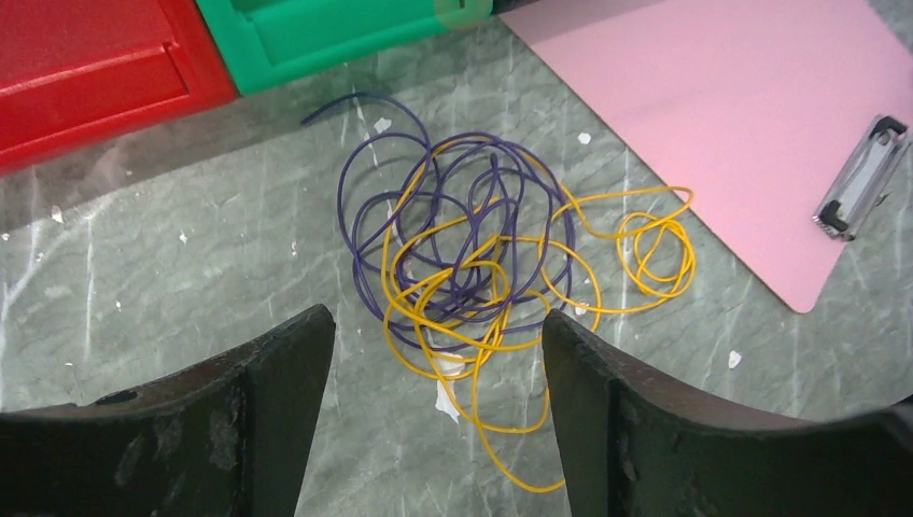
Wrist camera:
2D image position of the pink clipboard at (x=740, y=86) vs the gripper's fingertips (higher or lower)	higher
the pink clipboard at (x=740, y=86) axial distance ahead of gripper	0.189 m
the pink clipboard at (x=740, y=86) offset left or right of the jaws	right 0.184 m
